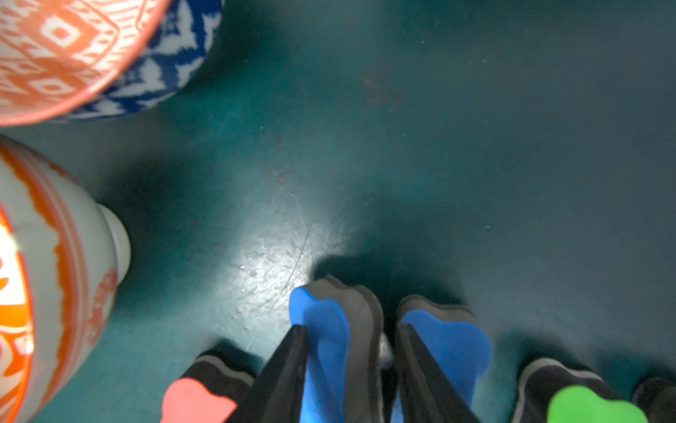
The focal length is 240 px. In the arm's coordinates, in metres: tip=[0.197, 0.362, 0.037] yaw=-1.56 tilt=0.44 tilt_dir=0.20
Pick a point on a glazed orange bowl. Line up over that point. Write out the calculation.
Glazed orange bowl: pixel (69, 43)
Spot straight below the gripper: (353, 345)
Error right in the image ≈ -0.120 m
Error up in the image ≈ 0.113 m
Image right, in the arm's axes = (cos(yaw), sin(yaw)) = (cos(-1.56), sin(-1.56)) = (0.011, -1.000)
Image up, in the arm's axes = (-sin(yaw), cos(yaw)) = (1.000, 0.011)
Move = error right × image right + error up × image up = -0.120 × (0.011, -1.000) + 0.113 × (1.000, 0.011) = (0.112, 0.121) m
New position = tip + move = (0.197, 0.362) + (0.112, 0.121) = (0.309, 0.483) m
Length of the move = √(0.112² + 0.121²) = 0.165 m
Lined up before the move (within 0.02 m)? 0.165 ≥ 0.02, so no
